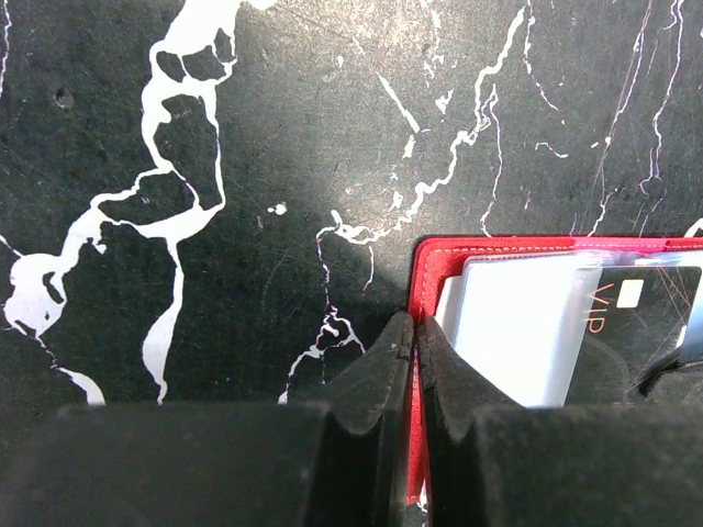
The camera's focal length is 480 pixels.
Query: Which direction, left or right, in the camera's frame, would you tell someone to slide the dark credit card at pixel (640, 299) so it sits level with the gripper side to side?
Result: left
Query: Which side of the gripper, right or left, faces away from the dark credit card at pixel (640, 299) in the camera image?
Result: left
